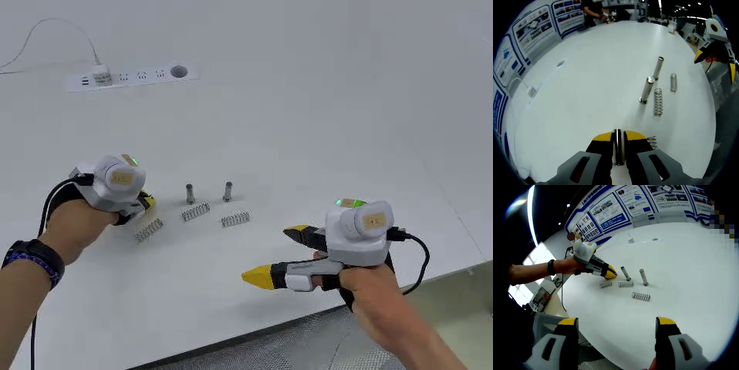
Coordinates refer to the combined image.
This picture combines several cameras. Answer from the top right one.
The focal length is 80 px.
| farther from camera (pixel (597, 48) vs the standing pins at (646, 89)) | Pixel (597, 48) |
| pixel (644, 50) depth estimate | 257mm |
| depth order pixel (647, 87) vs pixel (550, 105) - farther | Pixel (550, 105) |
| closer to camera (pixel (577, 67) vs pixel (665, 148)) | Pixel (665, 148) |
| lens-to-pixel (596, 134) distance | 120mm |
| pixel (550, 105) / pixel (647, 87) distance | 225mm |
